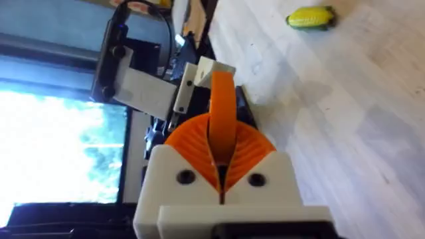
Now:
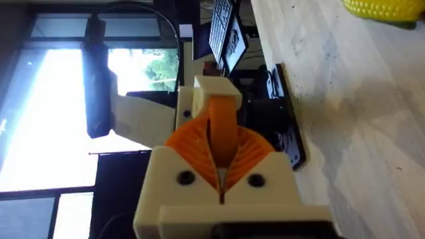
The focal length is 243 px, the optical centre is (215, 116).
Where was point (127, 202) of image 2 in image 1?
out of view
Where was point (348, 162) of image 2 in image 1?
[296, 126]
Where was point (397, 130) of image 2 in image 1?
[324, 88]
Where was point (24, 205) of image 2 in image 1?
out of view
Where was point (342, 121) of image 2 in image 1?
[290, 101]
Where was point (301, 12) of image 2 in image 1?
[258, 46]
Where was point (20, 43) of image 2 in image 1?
out of view
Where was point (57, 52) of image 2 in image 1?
out of view
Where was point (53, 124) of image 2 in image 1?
out of view
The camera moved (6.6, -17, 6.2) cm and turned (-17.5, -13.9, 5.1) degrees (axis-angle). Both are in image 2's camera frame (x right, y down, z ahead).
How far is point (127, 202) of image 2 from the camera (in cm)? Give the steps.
In image 1: out of view, so can't triangulate
Depth ≈ 180.7 cm
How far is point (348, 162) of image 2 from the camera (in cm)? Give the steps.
In image 1: (296, 126)
Lens distortion: small
Without the rotation = (296, 126) rotated by (17.5, 13.9, -5.1) degrees = (372, 35)
Parallax in y = 35 - 162 = -127 px
Pixels from centre = 35 - 116 = -81 px
Depth = (focal length × move down - pixels from centre × move ahead) / parallax = (243 × (-17) - (-81) × 6.2) / (-127) = (-4131 - (-502.2)) / (-127) = -3628.8 / (-127) = 28.6 cm
